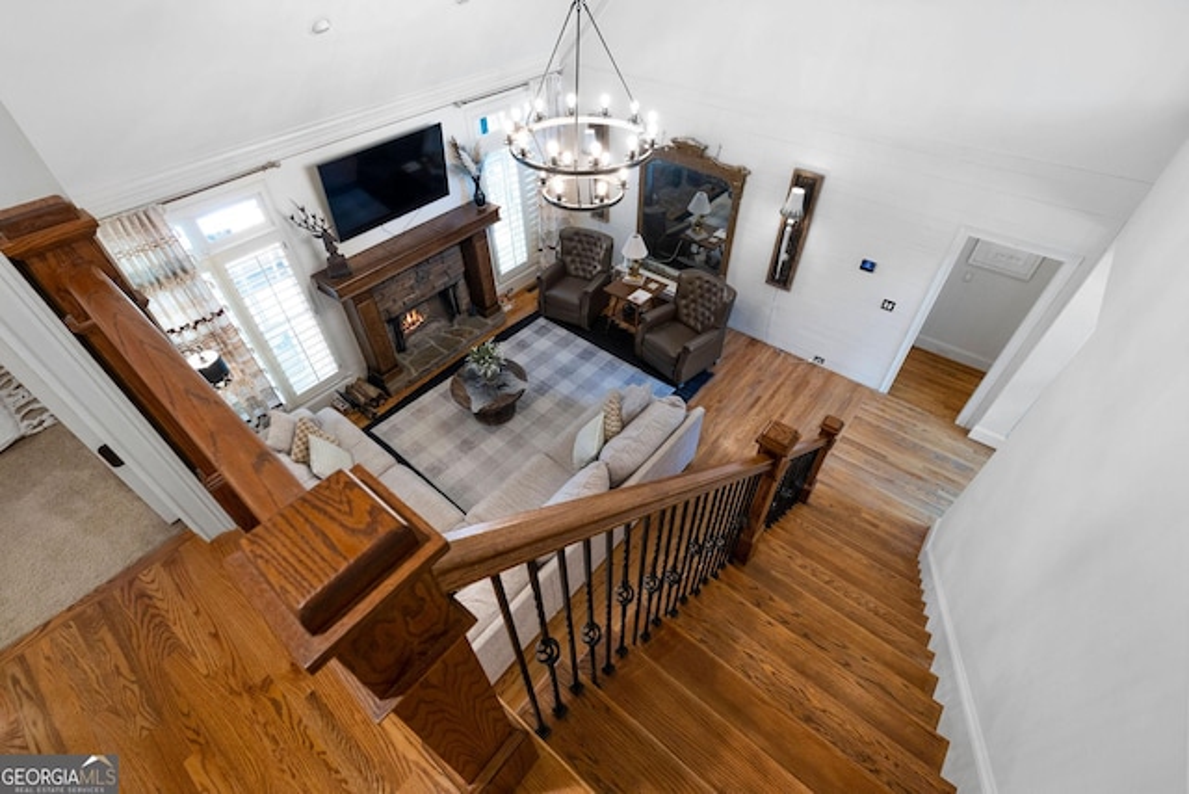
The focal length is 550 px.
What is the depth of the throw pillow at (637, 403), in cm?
467.2
